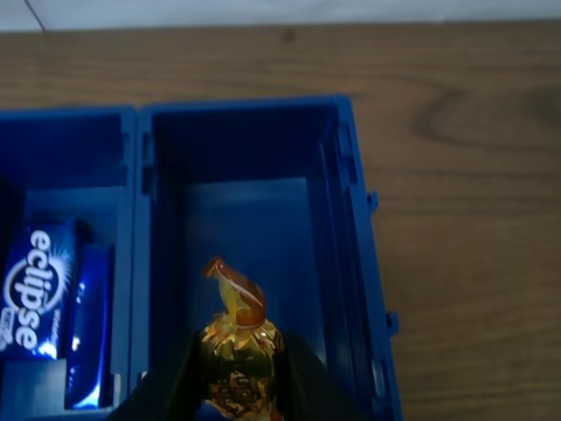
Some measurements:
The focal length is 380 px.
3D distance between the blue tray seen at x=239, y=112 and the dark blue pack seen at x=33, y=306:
14.7 centimetres
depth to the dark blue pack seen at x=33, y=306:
18.9 centimetres
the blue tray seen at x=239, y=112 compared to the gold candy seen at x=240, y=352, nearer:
The gold candy
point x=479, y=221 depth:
26.8 centimetres
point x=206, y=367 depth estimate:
7.4 centimetres
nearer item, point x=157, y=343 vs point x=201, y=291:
Point x=157, y=343
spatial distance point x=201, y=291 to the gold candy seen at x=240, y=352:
14.8 centimetres
